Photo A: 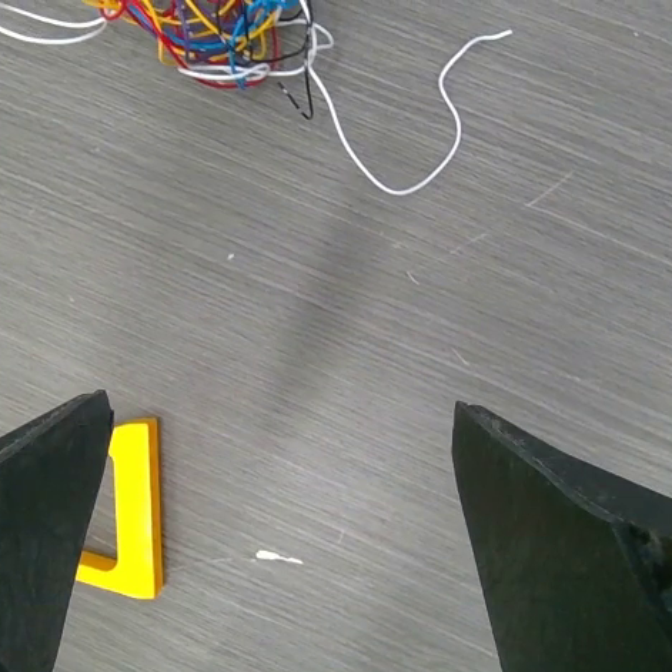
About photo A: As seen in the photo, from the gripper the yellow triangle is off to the left.
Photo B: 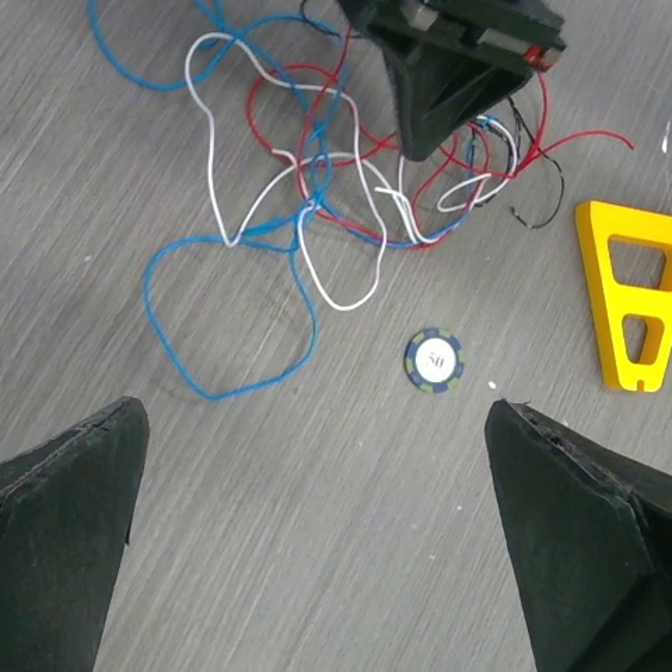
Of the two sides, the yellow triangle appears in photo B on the right.
